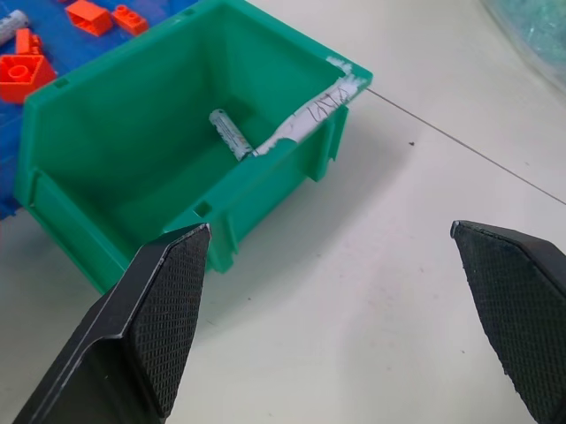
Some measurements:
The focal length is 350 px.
further back: the spot at (174, 293) or the spot at (315, 351): The spot at (315, 351).
line length the spot at (69, 199) to the spot at (346, 316): 167 mm.
the spot at (200, 147)/the spot at (278, 155) farther from lens: The spot at (200, 147).
proximity winner the spot at (69, 199) vs the spot at (322, 157): The spot at (69, 199).
the spot at (346, 316) z-depth: 211 mm.
